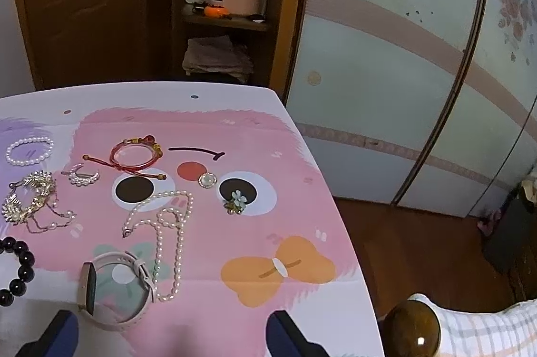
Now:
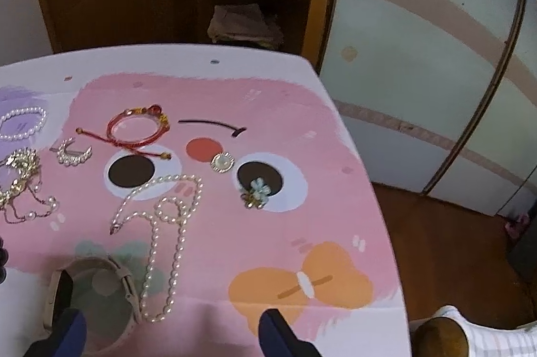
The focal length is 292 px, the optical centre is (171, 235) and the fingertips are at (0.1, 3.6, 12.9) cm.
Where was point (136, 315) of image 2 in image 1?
[152, 295]
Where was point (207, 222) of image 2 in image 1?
[199, 226]
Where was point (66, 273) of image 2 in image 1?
[93, 266]
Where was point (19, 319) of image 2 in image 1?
[50, 308]
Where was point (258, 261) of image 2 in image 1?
[241, 252]
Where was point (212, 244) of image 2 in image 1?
[204, 241]
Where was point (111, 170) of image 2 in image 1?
[117, 188]
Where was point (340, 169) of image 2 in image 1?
[302, 180]
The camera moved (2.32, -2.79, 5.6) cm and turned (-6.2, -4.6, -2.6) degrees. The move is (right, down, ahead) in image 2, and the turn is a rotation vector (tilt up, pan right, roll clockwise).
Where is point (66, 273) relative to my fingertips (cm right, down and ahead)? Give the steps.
Same point in image 1: (93, 266)
Lens distortion: small
Corrected for the turn = (93, 266) rotated by (6.2, 4.6, 2.6) degrees = (117, 231)
Shift in x = 117 - 66 = 51 px
Pixels from centre = 117 - 171 = -54 px
Depth = (focal length * move right - pixels from centre * move ahead) / shift = (292 * 2.32 - (-54) * 5.6) / 51 = (677.44 - (-302.4)) / 51 = 979.84 / 51 = 19.2 cm
Right of the camera ~ -7.3 cm
Down from the camera ~ 2.6 cm
Offset = (right, down, depth) - fingertips = (-7.3, 2.6, 19.2) - (0.1, 3.6, 12.9) = (-7.4, -1.0, 6.3) cm
Between the fingers? no
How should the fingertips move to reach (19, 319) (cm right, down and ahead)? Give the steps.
Same point in image 1: (50, 308)
Lens distortion: too large to triangulate
Depth ~ 18.3 cm
Right of the camera ~ -11.0 cm
Down from the camera ~ 6.1 cm
Offset = (right, down, depth) - fingertips = (-11.0, 6.1, 18.3) - (0.1, 3.6, 12.9) = (-11.1, 2.5, 5.4) cm
Between the fingers? no
